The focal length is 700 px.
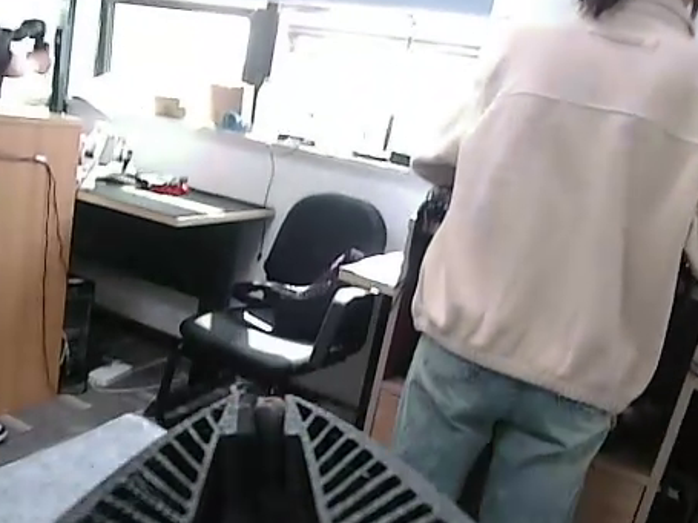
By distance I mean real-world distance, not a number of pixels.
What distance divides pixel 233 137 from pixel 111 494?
2654 mm

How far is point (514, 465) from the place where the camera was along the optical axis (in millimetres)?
1094

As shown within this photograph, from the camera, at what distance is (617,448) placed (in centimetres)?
125.0

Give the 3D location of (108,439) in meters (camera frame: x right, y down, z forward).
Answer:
(-0.266, 0.197, 0.748)

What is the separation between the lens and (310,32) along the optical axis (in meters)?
2.576

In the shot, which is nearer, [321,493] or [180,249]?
[321,493]

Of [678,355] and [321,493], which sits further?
[678,355]

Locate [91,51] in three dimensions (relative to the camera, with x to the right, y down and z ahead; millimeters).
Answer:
(-1109, -905, 2977)

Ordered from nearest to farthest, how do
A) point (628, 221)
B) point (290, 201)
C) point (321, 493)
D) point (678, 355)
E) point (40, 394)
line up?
point (321, 493), point (628, 221), point (678, 355), point (40, 394), point (290, 201)

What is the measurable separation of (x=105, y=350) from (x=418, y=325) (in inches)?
78.08

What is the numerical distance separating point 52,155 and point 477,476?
158.4 cm

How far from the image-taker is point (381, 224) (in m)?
2.350

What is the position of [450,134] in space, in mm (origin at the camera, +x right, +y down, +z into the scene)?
(170, -215, 1207)

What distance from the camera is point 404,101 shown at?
245.0cm

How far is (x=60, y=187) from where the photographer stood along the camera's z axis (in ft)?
6.993

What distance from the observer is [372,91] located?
8.196 feet

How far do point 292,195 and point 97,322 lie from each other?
1022 mm

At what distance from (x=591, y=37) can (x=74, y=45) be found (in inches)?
97.40

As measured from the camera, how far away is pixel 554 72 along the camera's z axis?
104.0 cm

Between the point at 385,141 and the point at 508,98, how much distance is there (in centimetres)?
143.9

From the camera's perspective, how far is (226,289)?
8.567 ft

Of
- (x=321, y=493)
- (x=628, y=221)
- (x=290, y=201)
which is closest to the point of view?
(x=321, y=493)
